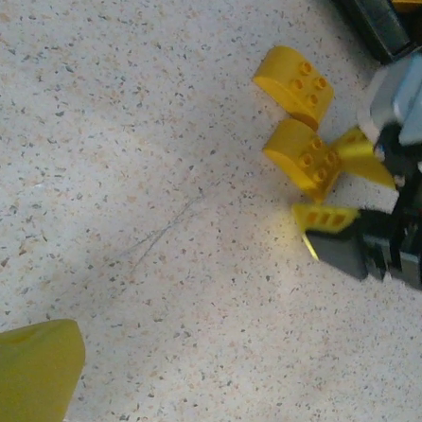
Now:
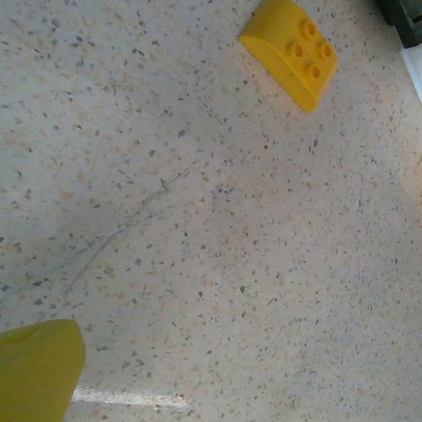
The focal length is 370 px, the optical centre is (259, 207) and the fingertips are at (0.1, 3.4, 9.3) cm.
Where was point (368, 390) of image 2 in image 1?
[392, 381]
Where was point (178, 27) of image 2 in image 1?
[207, 75]
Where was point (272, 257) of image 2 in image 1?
[291, 252]
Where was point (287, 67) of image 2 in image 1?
[291, 98]
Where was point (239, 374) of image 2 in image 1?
[269, 352]
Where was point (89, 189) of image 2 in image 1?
[147, 195]
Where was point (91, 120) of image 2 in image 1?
[147, 144]
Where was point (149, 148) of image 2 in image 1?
[189, 163]
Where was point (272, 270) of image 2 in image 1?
[292, 263]
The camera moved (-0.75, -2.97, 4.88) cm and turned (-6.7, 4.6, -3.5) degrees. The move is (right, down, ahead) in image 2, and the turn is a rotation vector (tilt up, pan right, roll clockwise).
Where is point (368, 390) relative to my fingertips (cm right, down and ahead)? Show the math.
In image 1: (392, 381)
Lens distortion: small
Corrected for the turn = (392, 381) rotated by (6.7, -4.6, 3.5) degrees = (345, 334)
Parallax in y = 334 − 390 = -56 px
Pixels from centre = 334 − 207 = 127 px
Depth = (focal length × move down − pixels from centre × move ahead) ÷ parallax = (370 × (-2.97) − 127 × 4.88) ÷ (-56) = (-1098.9 − 619.76) ÷ (-56) = -1718.66 ÷ (-56) = 30.7 cm
Right of the camera ≈ 9.2 cm
Down from the camera ≈ 15.3 cm
Offset = (right, down, depth) − fingertips = (9.2, 15.3, 30.7) − (0.1, 3.4, 9.3) = (9.1, 11.9, 21.4) cm
Would the fingertips close on that exact spot? no
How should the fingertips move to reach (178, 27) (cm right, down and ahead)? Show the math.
In image 1: (207, 75)
Lens distortion: small
Corrected for the turn = (207, 75) rotated by (6.7, -4.6, 3.5) degrees = (183, 17)
Parallax in y = 17 − 27 = -10 px
Pixels from centre = 17 − 207 = -190 px
Depth = (focal length × move down − pixels from centre × move ahead) ÷ parallax = (370 × (-2.97) − (-190) × 4.88) ÷ (-10) = (-1098.9 − (-927.2)) ÷ (-10) = -171.7 ÷ (-10) = 17.2 cm
Right of the camera = (x − centre x) × depth ÷ focal length = (178 − 259) × 17.2 ÷ 370 = -3.8 cm
Down from the camera = (y − centre y) × depth ÷ focal length = (27 − 207) × 17.2 ÷ 370 = -8.4 cm
Offset = (right, down, depth) − fingertips = (-3.8, -8.4, 17.2) − (0.1, 3.4, 9.3) = (-3.9, -11.8, 7.9) cm
Would the fingertips close on that exact spot? no
